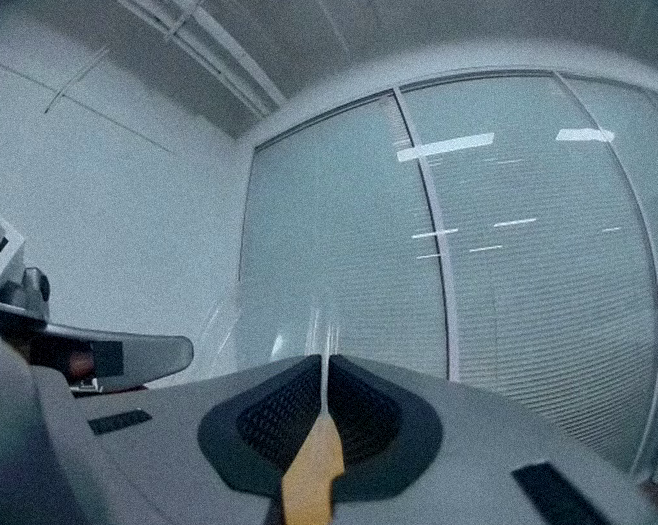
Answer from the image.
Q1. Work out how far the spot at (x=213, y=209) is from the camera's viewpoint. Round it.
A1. 1.23 m

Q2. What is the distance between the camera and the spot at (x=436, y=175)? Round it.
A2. 0.72 m

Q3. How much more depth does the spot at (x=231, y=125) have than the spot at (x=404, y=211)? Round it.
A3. 0.63 m

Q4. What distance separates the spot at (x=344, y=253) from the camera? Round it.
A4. 0.85 m

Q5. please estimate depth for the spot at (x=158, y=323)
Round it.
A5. 0.82 m

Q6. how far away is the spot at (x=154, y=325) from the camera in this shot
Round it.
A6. 0.80 m

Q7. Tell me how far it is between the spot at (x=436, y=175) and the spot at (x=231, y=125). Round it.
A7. 1.69 m

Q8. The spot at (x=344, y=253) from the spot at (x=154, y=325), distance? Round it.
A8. 1.06 m

